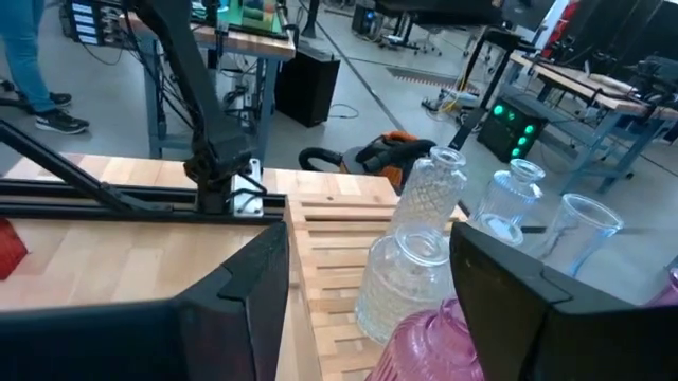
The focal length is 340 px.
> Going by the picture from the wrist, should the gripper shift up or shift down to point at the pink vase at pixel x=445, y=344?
down
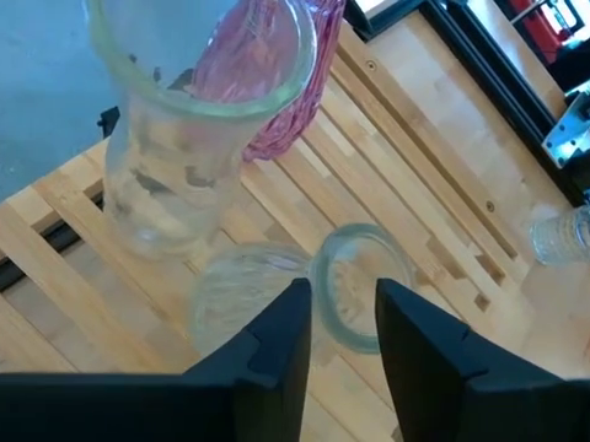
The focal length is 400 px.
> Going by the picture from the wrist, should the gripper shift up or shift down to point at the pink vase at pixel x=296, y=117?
up
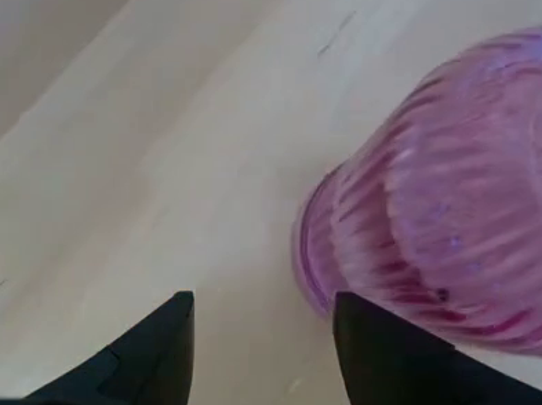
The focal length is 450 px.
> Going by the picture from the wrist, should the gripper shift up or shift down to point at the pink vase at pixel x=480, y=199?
up
